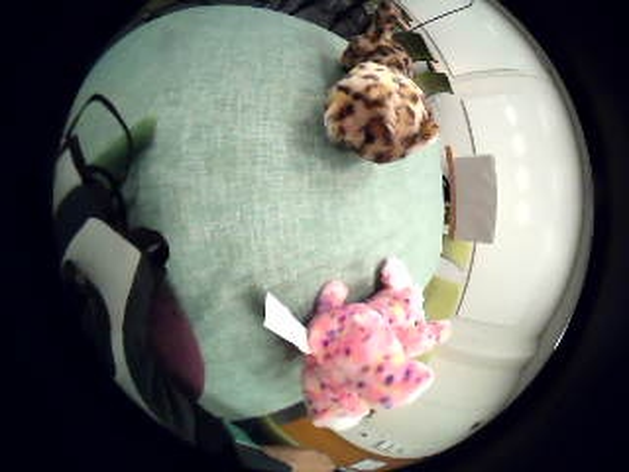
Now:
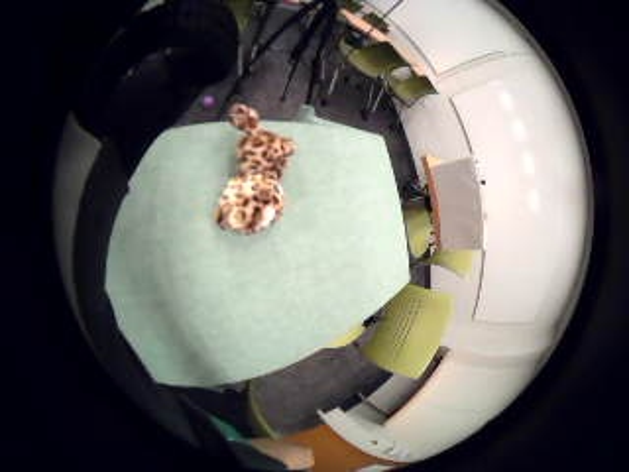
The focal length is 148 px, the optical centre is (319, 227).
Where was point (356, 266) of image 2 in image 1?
[428, 237]
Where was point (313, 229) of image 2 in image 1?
[414, 183]
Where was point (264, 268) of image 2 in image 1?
[382, 221]
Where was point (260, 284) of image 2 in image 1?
[375, 246]
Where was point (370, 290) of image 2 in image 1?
[428, 265]
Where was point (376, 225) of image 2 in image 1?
[437, 197]
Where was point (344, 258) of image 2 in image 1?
[425, 225]
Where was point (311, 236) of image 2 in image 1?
[413, 191]
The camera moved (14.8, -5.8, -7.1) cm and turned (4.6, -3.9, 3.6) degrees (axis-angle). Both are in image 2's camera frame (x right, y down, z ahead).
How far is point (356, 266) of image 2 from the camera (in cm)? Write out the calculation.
Same point in image 1: (428, 237)
Lens distortion: too large to triangulate
Depth by eye: about 29.8 cm
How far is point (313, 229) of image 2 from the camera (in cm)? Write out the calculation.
Same point in image 1: (414, 183)
Lens distortion: too large to triangulate
Depth by eye: about 24.2 cm
